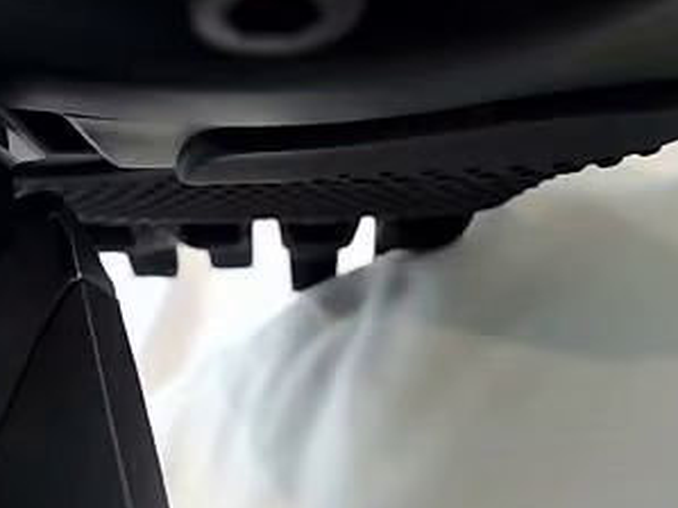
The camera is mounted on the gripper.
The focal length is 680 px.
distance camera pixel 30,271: About 5.8 cm
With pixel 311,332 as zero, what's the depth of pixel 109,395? About -15.6 cm
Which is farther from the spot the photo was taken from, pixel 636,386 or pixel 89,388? Pixel 636,386
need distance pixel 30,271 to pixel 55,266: About 0.4 cm
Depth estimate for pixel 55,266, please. About 6.1 cm
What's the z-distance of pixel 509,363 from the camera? About 16.7 cm
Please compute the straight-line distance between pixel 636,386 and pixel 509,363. About 2.9 cm
